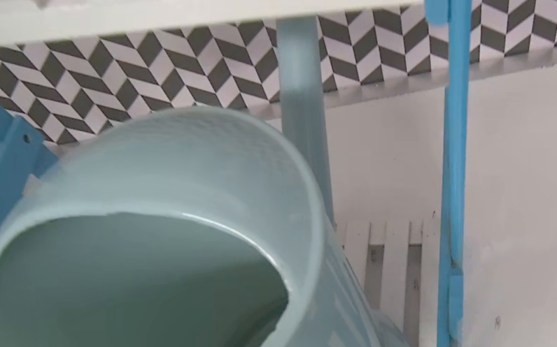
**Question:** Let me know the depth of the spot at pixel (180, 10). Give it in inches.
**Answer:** 4.7 inches

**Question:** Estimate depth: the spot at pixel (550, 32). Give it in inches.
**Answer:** 17.0 inches

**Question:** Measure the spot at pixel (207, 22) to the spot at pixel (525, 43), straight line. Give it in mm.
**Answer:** 413 millimetres

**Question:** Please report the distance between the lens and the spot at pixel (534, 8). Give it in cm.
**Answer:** 41.7 centimetres

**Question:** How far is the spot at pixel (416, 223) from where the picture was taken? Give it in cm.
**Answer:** 38.0 centimetres

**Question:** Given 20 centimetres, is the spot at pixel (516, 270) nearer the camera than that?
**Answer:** nope

